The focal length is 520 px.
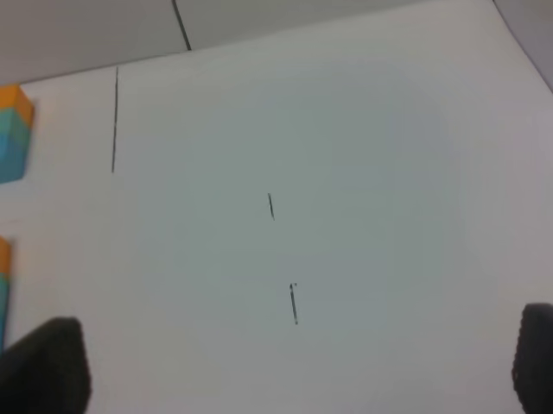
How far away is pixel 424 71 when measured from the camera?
60.1cm

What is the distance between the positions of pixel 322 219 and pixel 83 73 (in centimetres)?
35.6

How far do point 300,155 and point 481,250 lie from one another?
7.60 inches

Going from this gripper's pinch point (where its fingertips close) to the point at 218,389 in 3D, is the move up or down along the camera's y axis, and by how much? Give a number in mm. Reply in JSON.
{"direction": "down", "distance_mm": 109}

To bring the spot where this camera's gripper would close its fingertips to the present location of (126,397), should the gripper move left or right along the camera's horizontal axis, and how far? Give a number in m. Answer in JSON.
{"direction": "left", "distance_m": 0.118}

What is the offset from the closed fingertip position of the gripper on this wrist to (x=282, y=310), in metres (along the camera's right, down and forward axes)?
(0.001, 0.055, 0.318)

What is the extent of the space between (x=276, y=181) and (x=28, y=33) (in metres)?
0.34

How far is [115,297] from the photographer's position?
454 mm

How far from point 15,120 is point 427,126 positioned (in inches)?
16.89

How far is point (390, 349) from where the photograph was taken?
0.41 m

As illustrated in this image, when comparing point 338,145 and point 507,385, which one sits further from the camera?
point 338,145

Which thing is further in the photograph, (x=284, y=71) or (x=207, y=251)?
(x=284, y=71)

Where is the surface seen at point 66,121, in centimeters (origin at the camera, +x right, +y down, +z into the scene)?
(-23.4, -9.6, 58.5)

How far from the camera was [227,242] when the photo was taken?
1.577 ft

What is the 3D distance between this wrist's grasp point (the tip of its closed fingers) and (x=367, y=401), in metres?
0.30

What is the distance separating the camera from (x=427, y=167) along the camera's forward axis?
512 millimetres

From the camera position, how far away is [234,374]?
1.345 feet

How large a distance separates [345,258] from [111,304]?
205 mm

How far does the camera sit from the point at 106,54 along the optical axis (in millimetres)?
637

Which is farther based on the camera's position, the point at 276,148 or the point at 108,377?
the point at 276,148

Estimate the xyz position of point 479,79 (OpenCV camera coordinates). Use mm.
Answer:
(222, -142, 587)

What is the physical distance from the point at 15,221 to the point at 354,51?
0.41 meters

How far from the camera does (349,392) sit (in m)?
0.40

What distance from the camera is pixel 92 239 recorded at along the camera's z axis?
491 millimetres

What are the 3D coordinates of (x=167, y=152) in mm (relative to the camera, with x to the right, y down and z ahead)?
(-116, -58, 550)
